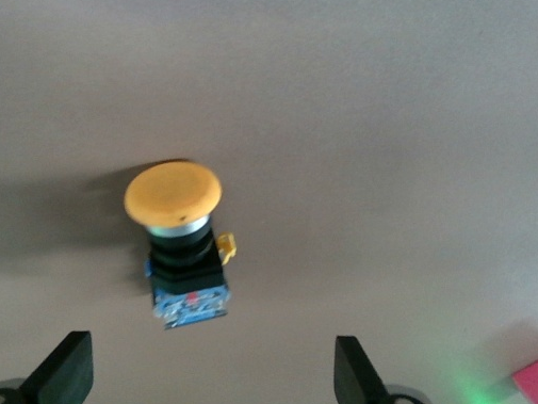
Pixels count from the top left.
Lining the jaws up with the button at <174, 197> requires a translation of 16 millimeters left and 63 millimeters up.
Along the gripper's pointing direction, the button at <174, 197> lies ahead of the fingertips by 8 millimeters.
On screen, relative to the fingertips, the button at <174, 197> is higher.
